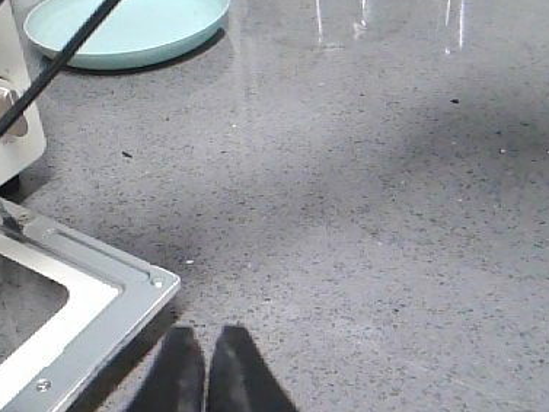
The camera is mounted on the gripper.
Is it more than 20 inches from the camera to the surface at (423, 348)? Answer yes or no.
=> no
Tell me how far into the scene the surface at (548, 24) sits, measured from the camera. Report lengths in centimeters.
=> 63.3 centimeters
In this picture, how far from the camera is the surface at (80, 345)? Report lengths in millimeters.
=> 319 millimeters
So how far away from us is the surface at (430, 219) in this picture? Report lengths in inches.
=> 17.2 inches
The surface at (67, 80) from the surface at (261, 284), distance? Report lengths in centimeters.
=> 31.7 centimeters
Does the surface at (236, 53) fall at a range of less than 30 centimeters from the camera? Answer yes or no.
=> no
